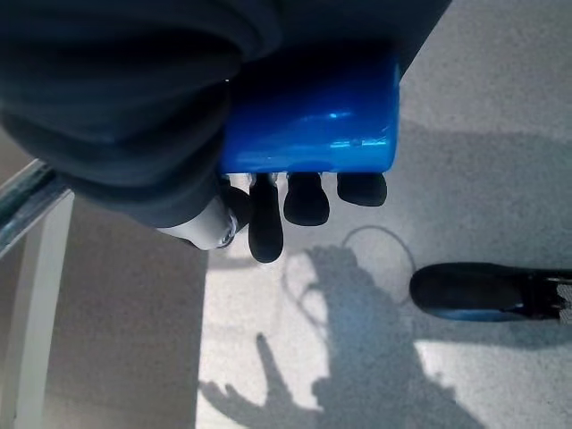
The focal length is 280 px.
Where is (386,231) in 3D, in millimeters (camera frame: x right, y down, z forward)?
(184, 5, 458)

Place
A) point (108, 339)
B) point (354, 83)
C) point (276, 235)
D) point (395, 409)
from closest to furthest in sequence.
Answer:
point (354, 83)
point (276, 235)
point (395, 409)
point (108, 339)

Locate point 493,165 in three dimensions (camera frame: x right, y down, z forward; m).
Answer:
(0.347, -0.099, 0.445)

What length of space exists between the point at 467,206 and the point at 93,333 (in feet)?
2.216

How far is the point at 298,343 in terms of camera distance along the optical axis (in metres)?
0.451

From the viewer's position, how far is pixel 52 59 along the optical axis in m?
0.041

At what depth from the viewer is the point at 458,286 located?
0.406 m

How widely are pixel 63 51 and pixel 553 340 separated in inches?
22.83

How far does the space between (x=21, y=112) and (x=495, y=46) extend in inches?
26.58

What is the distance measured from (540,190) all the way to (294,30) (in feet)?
1.746

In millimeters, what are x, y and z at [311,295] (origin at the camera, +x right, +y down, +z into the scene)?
(63, 109, 462)

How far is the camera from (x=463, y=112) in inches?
18.49

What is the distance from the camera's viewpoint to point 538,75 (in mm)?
458

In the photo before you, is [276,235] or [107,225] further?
[107,225]

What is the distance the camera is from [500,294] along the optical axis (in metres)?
0.386

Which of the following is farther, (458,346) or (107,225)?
(107,225)

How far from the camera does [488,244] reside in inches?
16.81

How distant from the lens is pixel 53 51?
41 mm

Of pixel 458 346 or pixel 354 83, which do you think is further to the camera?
pixel 458 346

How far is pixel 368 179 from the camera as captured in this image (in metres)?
0.133

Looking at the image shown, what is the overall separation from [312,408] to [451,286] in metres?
0.276

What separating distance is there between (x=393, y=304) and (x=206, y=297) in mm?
307

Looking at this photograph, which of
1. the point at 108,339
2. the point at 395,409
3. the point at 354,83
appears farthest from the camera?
the point at 108,339
